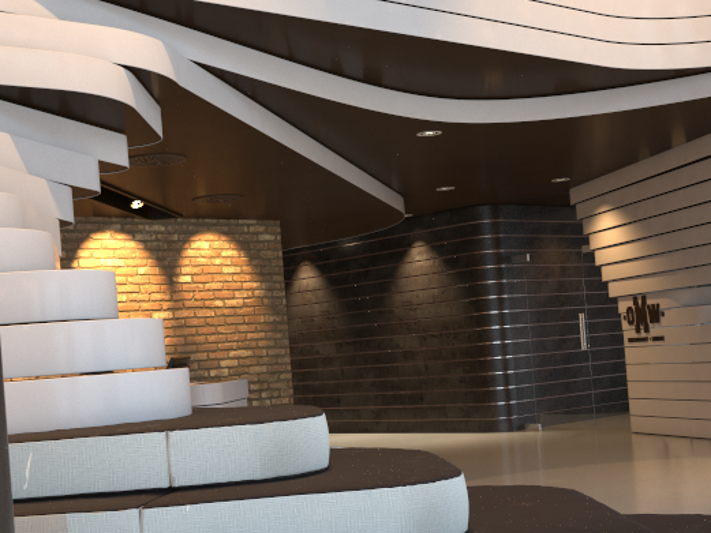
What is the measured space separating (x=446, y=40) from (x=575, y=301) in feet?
22.7

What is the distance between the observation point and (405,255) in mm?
15150

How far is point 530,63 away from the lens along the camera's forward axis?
8037 millimetres

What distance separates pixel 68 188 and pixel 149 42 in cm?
83

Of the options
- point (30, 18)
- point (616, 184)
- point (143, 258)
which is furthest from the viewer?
point (616, 184)

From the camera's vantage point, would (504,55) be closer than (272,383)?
Yes

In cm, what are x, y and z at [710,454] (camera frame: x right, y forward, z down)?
(294, 998, 157)

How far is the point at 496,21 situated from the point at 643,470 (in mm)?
3712

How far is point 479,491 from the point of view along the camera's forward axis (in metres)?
4.28

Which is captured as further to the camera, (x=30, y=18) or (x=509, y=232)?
(x=509, y=232)

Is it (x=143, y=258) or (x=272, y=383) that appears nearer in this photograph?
(x=143, y=258)

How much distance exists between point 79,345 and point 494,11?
448cm

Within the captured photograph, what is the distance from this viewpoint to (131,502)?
3156 mm

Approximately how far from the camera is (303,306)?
54.6ft

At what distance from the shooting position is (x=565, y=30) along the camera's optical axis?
804 cm

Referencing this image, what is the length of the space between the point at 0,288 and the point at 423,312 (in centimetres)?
1119

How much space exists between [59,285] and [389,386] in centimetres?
1158

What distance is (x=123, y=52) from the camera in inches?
226

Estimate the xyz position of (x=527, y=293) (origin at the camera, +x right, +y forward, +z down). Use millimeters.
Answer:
(2023, 14228, 328)

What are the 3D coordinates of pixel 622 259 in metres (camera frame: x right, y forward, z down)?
(2.76, 12.53, -0.06)

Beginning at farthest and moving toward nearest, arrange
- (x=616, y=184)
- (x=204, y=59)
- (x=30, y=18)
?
1. (x=616, y=184)
2. (x=204, y=59)
3. (x=30, y=18)

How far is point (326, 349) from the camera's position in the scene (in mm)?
16284

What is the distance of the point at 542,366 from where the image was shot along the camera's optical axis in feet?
46.1
